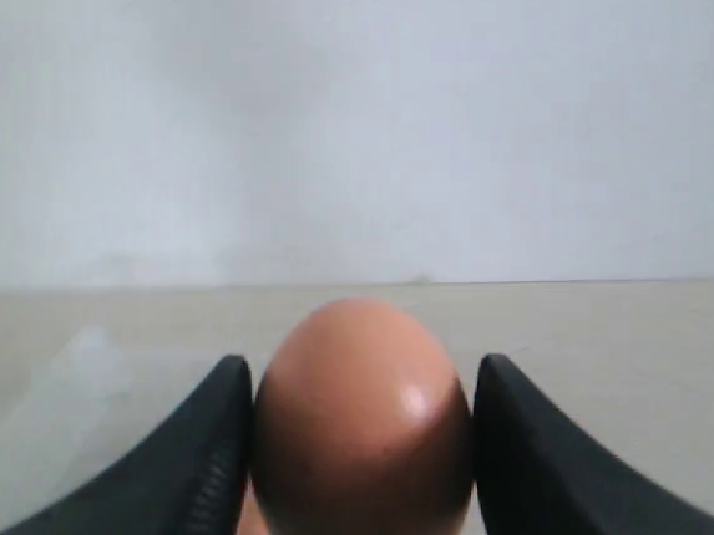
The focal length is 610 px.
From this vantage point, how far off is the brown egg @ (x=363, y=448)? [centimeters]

9.5 cm

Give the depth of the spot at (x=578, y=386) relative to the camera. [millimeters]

459 mm

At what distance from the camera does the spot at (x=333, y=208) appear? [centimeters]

55.1 cm

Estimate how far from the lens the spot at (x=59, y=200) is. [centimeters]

62.2 cm

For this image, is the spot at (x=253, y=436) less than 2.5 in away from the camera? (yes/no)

no

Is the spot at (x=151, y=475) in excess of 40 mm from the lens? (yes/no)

yes

